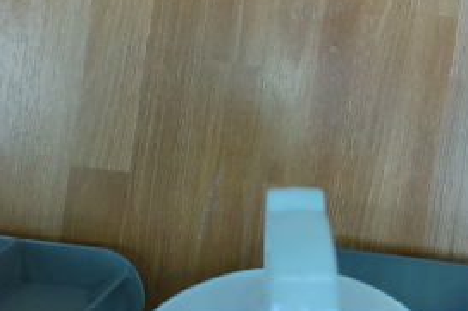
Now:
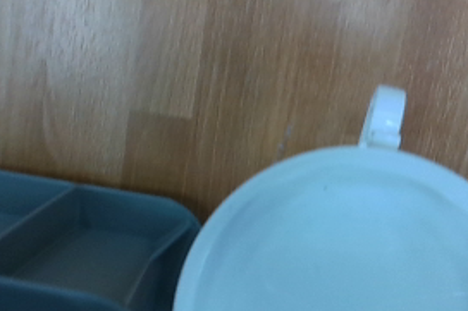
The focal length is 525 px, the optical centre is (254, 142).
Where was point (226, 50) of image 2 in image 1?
[160, 109]
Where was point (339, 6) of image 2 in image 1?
[257, 70]
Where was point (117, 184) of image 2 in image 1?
[58, 236]
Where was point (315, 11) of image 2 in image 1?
[237, 75]
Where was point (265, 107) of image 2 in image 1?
[197, 158]
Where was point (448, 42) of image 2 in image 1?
[348, 99]
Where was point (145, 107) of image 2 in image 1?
[85, 162]
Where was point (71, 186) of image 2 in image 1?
[12, 241]
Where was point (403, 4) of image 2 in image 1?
[310, 69]
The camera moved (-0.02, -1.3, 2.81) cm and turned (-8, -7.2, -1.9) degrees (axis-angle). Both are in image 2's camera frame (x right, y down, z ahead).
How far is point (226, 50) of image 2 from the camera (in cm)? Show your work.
In image 1: (160, 109)
Lens distortion: small
Corrected for the turn = (160, 109) rotated by (8, 7.2, 1.9) degrees = (228, 33)
Disparity in y = 33 - 50 = -17 px
Pixels from centre = 33 - 142 = -109 px
Depth = (focal length * move down - pixels from centre * move ahead) / disparity = (525 * (-1.3) - (-109) * 2.81) / (-17) = (-682.5 - (-306.29)) / (-17) = -376.21 / (-17) = 22.1 cm
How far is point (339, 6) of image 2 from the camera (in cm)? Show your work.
In image 1: (257, 70)
Lens distortion: small
Corrected for the turn = (257, 70) rotated by (8, 7.2, 1.9) degrees = (328, -6)
Disparity in y = -6 - 6 = -12 px
Pixels from centre = -6 - 142 = -148 px
Depth = (focal length * move down - pixels from centre * move ahead) / disparity = (525 * (-1.3) - (-148) * 2.81) / (-12) = (-682.5 - (-415.88)) / (-12) = -266.62 / (-12) = 22.2 cm
